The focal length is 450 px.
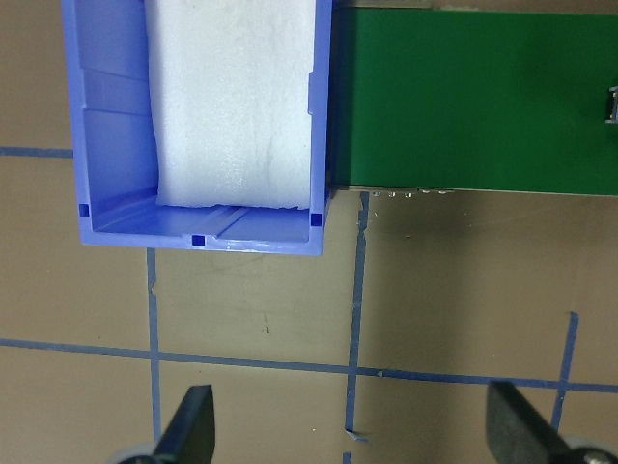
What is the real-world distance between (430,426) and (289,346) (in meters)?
0.20

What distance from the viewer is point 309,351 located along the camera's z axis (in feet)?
1.74

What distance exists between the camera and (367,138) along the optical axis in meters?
0.40

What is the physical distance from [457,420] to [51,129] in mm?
574

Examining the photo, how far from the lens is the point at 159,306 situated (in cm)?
53.2

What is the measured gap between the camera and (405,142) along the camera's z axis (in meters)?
0.40

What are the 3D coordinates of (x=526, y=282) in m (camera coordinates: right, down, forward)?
(0.235, 0.054, 0.490)

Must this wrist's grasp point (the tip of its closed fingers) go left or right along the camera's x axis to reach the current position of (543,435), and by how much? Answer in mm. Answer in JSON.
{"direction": "right", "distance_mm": 46}

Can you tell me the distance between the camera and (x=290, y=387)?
0.54 m

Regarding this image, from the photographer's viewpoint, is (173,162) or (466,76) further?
(173,162)

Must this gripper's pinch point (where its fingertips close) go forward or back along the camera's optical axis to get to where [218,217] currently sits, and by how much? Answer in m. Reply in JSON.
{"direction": "forward", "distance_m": 0.261}

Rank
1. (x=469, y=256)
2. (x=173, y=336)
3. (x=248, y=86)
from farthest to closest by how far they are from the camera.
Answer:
(x=173, y=336) > (x=469, y=256) > (x=248, y=86)

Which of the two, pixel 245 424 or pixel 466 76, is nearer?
pixel 466 76

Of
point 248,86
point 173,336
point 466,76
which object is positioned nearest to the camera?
point 466,76

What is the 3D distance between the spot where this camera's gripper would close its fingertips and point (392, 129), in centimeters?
28.4

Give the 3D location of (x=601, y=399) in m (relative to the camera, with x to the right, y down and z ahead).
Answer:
(0.333, 0.191, 0.513)

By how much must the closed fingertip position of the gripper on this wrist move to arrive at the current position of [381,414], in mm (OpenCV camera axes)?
(72, 160, 379)

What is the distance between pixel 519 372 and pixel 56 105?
599mm

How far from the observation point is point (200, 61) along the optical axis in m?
0.43

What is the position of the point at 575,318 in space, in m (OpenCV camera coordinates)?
(0.292, 0.094, 0.495)

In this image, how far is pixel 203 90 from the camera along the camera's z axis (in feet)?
1.43

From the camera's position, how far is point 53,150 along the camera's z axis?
50.1cm

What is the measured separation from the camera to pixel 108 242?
0.37 metres

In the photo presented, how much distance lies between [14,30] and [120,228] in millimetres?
281

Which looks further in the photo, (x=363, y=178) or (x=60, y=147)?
(x=60, y=147)

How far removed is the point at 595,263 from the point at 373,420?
1.006 feet

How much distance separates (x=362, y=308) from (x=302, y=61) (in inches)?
10.72
